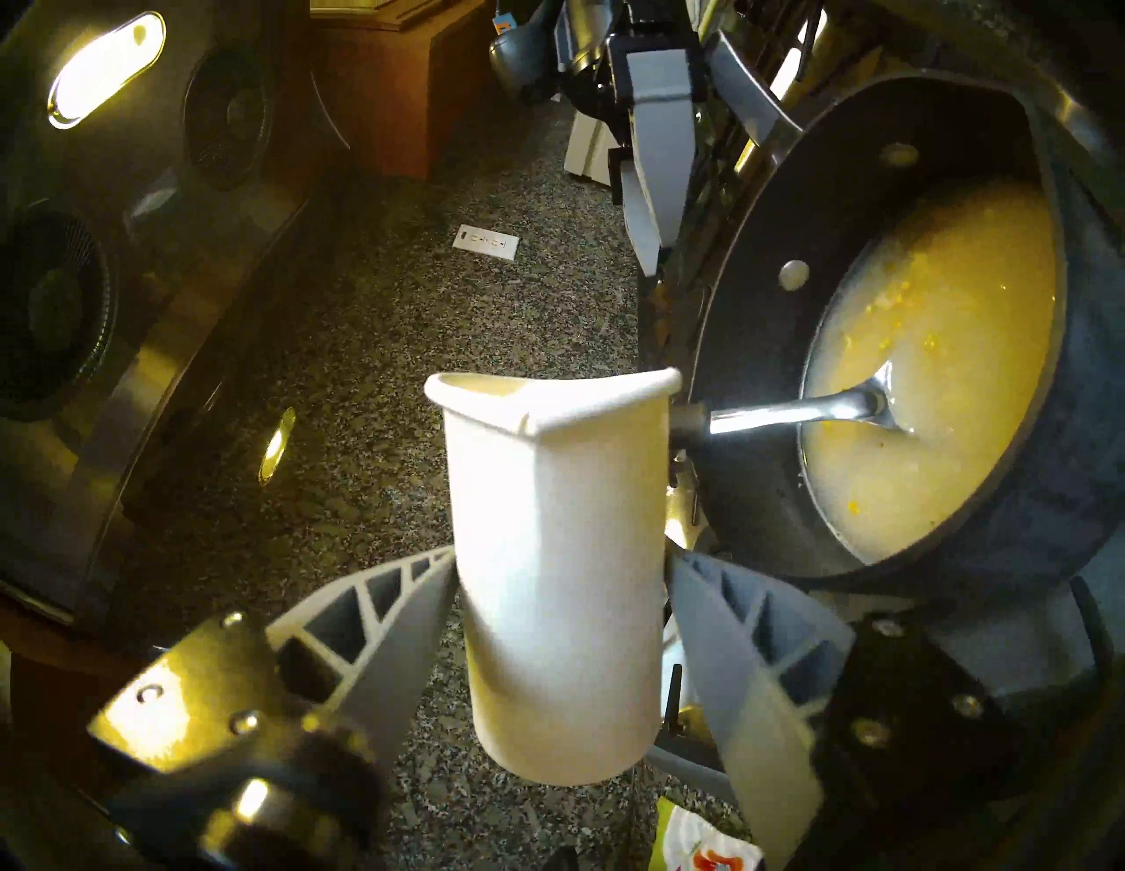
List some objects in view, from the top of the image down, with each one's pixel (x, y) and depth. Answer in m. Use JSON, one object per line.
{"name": "brown wooden box", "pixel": [397, 98], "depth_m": 0.673}
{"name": "white electrical outlet", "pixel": [469, 238], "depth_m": 0.764}
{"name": "yellow soup", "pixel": [958, 296], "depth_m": 0.119}
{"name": "metal ladle", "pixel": [867, 401], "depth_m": 0.148}

